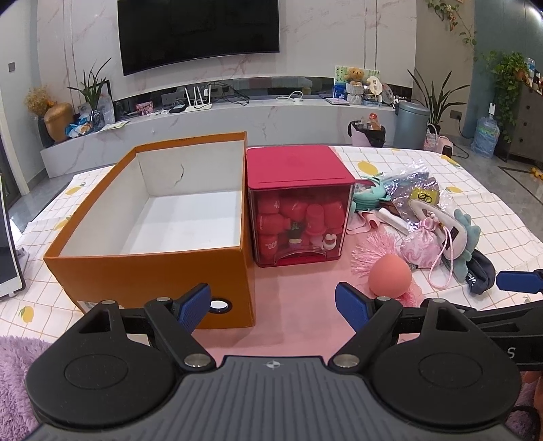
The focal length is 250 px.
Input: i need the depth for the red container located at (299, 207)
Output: 0.28 meters
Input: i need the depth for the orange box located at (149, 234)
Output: 0.37 meters
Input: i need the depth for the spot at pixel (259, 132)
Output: 1.67 meters
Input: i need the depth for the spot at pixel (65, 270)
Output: 0.18 meters
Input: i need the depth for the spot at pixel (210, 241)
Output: 0.35 meters
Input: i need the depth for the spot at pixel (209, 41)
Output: 1.36 meters
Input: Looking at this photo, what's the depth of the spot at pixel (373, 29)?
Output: 1.39 meters
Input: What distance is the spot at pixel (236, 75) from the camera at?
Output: 1.62 meters
